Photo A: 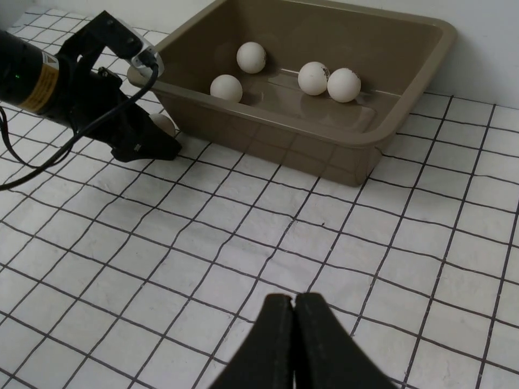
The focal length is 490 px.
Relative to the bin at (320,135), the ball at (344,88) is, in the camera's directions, 42 mm right, 78 mm up and 152 mm forward.
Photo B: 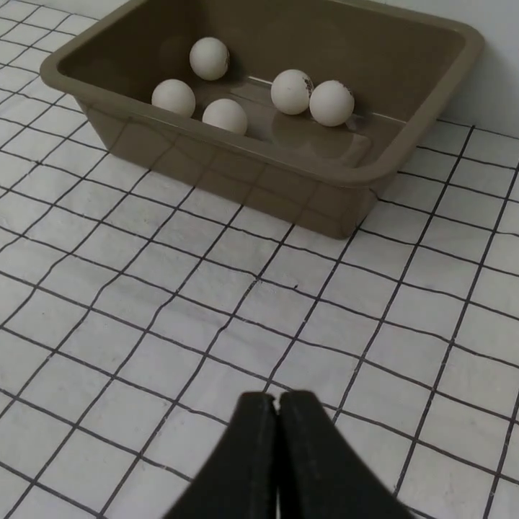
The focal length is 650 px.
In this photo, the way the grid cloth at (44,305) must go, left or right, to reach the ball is right.
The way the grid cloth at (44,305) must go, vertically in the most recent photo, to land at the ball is up.
